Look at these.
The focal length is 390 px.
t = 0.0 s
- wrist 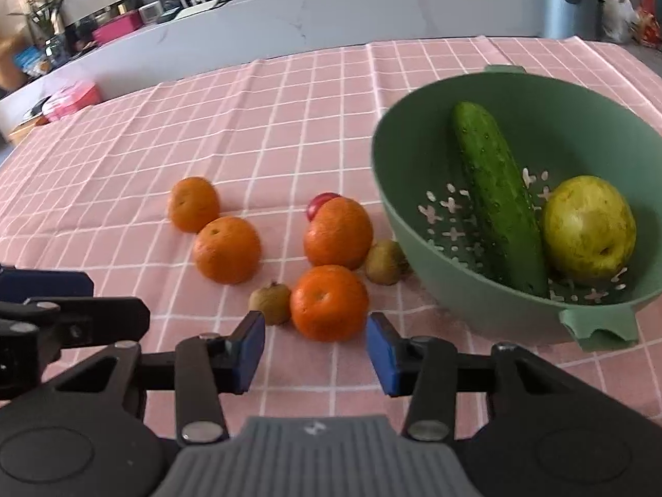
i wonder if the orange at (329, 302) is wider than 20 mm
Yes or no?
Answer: yes
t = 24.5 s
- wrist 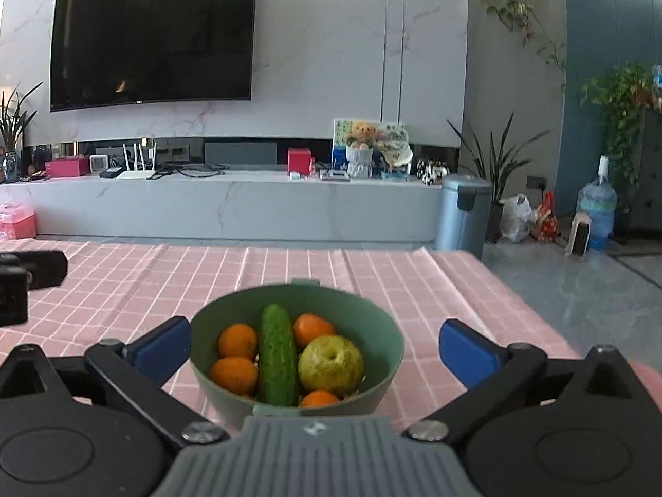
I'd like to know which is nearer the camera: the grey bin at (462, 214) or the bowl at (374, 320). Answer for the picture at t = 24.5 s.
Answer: bowl
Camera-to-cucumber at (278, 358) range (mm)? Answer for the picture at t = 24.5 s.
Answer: 345
